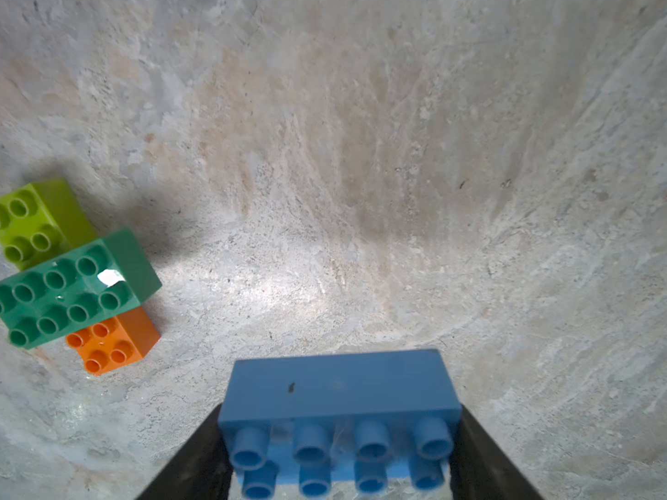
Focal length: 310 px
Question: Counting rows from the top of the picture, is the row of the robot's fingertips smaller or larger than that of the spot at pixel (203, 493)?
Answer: smaller

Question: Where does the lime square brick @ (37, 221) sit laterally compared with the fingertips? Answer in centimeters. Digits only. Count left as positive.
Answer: 14.2

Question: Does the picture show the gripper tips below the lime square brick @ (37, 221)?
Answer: yes

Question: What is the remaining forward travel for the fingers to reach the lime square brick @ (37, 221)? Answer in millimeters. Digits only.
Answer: 71

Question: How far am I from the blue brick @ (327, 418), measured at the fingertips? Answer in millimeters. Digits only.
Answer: 20

